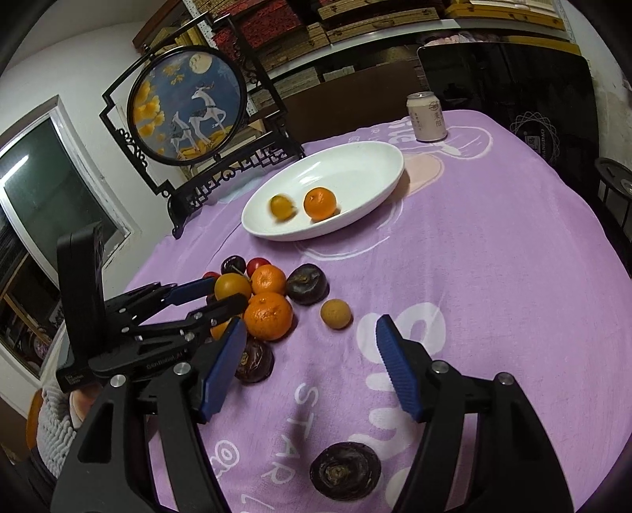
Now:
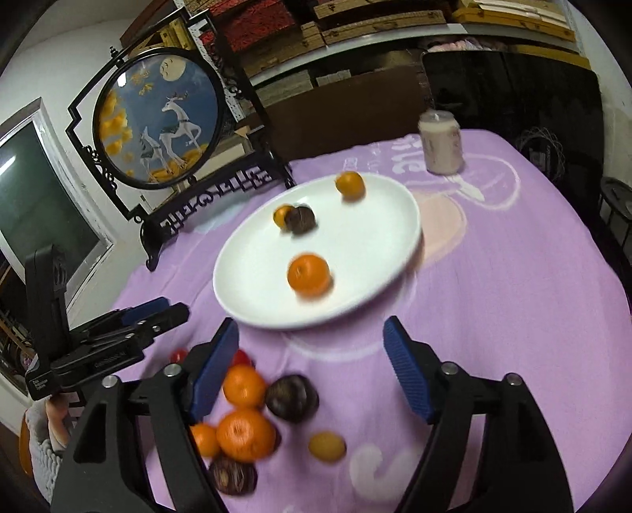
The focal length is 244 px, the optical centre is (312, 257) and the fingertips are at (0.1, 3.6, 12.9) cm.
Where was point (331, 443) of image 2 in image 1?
[341, 309]
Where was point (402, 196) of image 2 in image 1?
[391, 151]
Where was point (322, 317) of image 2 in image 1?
[330, 227]
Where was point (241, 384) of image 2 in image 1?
[266, 275]
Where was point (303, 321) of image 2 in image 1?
[316, 231]
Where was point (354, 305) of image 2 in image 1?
[355, 218]
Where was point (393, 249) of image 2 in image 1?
[384, 185]
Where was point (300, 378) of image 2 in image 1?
[313, 266]
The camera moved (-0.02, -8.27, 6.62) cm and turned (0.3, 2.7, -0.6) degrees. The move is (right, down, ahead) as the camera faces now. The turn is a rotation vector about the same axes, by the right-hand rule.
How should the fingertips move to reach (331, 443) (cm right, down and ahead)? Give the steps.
In image 1: (341, 309)
Lens distortion: too large to triangulate
Depth ~ 12.4 cm
Right of the camera ~ 1.2 cm
Down from the camera ~ 12.1 cm
From the fingertips = (right, down, depth) - fingertips = (1.2, 12.1, 12.4) - (0.1, 3.6, 12.9) = (1.1, 8.5, -0.5) cm
Between the fingers? no
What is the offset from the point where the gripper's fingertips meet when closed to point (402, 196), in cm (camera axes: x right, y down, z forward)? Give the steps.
In image 1: (391, 151)
Lens distortion: too large to triangulate
Depth ~ 26.4 cm
Right of the camera ~ 10.4 cm
Down from the camera ~ -7.1 cm
From the fingertips = (right, down, depth) - fingertips = (10.4, -7.1, 26.4) - (0.1, 3.6, 12.9) = (10.3, -10.7, 13.5) cm
Between the fingers? no
